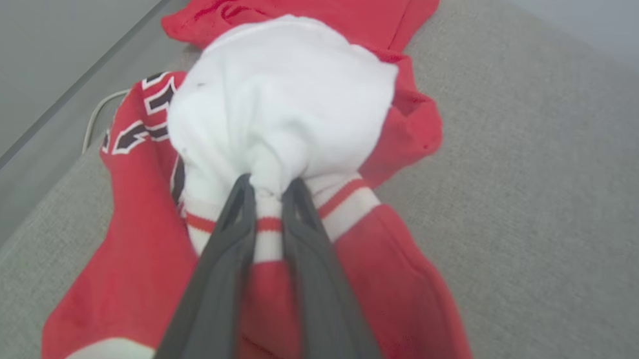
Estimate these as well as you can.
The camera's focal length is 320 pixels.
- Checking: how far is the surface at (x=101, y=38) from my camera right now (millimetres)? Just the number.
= 506
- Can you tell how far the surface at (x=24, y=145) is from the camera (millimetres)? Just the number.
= 477
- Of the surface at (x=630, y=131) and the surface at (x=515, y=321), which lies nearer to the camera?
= surface at (x=515, y=321)
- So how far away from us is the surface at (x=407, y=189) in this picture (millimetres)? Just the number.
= 200
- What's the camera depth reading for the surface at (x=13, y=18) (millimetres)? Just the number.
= 356
